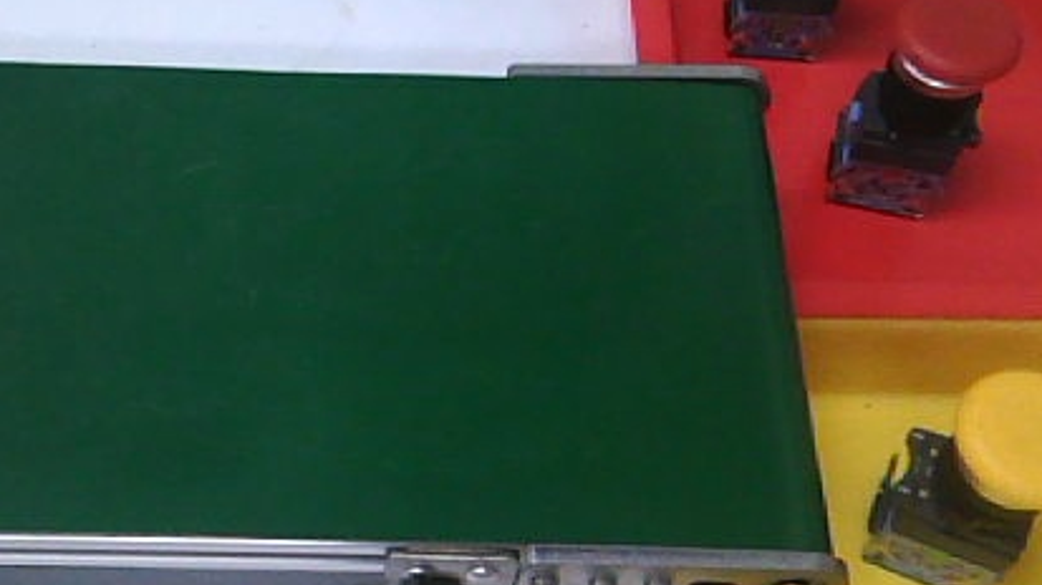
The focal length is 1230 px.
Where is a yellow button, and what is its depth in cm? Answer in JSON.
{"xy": [1035, 447], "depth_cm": 30.6}
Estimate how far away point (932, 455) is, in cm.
34.1
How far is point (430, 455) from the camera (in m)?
0.312
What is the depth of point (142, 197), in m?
0.348
